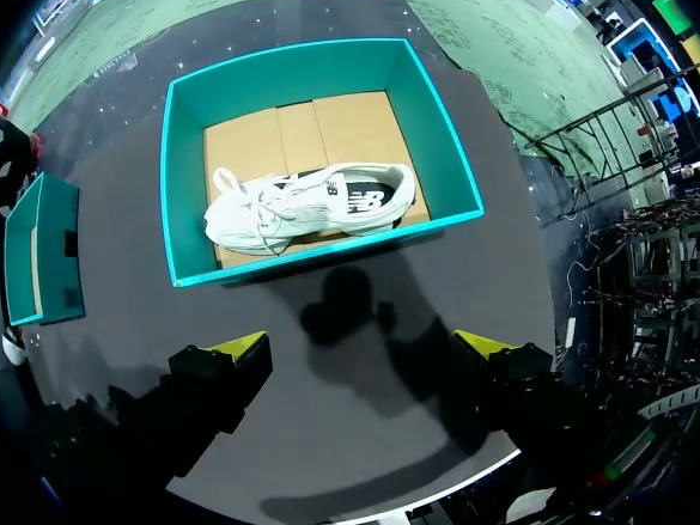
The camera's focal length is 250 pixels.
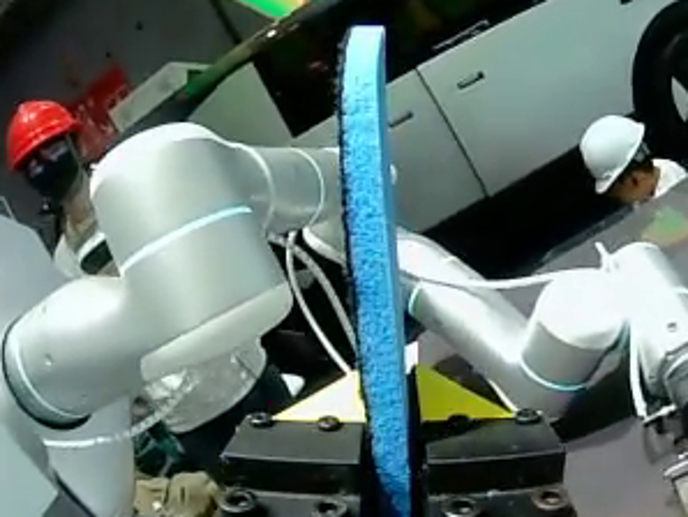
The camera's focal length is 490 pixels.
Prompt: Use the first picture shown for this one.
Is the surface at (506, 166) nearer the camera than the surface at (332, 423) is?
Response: No.

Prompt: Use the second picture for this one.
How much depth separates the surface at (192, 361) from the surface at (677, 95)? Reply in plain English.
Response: Depth difference is 189.9 cm.

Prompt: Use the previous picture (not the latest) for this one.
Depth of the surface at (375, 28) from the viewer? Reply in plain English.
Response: 127.9 cm, roughly.

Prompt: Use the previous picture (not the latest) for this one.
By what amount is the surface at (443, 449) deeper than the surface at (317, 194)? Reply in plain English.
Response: My estimate is 11.1 cm.

